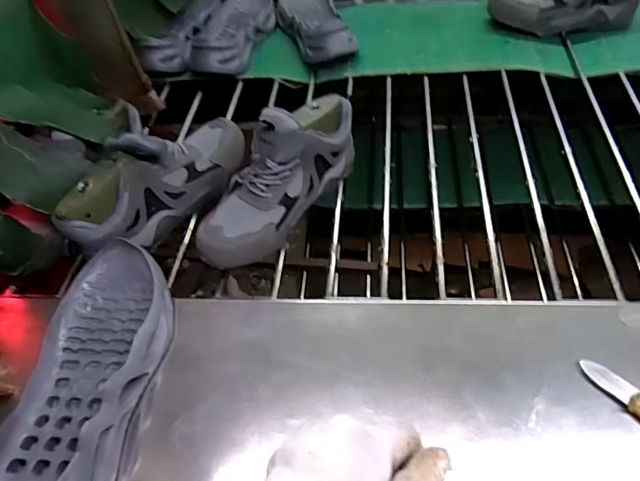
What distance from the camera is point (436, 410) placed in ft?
1.363

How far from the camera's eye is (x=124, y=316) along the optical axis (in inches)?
19.99

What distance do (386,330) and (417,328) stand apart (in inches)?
1.31

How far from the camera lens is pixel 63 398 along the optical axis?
1.458 feet

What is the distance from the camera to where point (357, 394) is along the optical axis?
44.0 centimetres

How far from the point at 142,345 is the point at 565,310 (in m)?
0.455

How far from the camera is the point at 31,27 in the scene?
0.665m

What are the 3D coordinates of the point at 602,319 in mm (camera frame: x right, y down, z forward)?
(310, 87, 460)

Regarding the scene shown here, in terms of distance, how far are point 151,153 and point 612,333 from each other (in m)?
0.575

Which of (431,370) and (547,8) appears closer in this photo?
(431,370)

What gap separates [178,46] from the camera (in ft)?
3.003

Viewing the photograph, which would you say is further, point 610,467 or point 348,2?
point 348,2

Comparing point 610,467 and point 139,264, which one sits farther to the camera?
point 139,264

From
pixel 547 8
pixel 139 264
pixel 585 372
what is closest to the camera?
pixel 585 372

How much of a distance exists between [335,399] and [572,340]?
0.257m

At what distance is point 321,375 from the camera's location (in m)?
0.458

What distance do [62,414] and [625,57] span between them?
1.055m

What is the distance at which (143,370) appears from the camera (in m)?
0.460

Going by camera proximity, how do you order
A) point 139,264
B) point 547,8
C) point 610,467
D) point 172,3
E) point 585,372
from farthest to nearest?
point 172,3 → point 547,8 → point 139,264 → point 585,372 → point 610,467

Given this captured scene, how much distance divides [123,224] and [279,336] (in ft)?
0.814

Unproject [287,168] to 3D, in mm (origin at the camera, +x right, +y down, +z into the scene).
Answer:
(-40, -88, 571)

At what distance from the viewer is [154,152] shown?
578 millimetres

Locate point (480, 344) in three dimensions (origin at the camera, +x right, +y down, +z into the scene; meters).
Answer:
(0.169, 0.110, 0.448)
